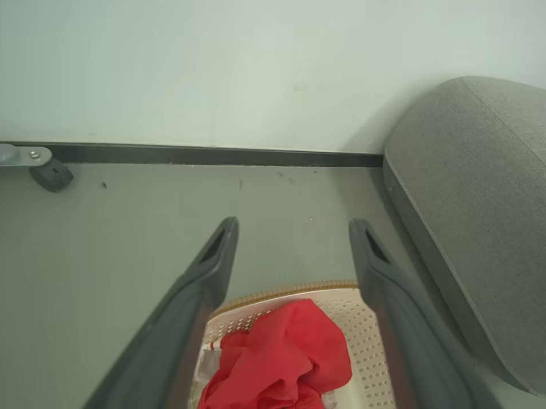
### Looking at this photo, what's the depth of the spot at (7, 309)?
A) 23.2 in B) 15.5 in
B) 15.5 in

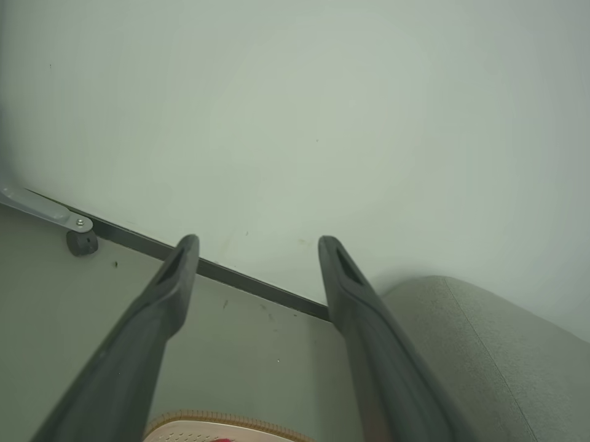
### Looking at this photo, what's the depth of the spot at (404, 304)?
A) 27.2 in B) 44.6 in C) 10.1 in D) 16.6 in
A) 27.2 in

